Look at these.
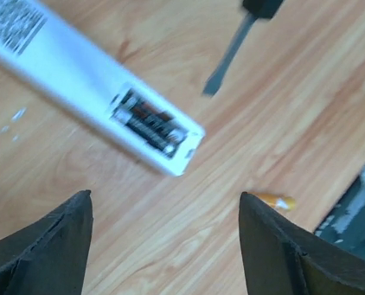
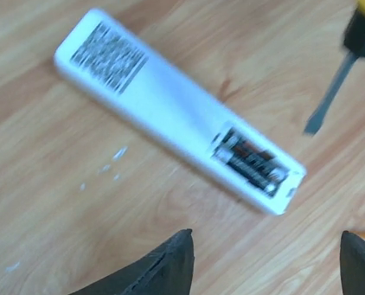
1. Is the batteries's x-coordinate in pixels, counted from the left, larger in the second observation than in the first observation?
Yes
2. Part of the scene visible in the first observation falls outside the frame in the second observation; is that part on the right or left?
Right
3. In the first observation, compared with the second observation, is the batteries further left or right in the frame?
Left
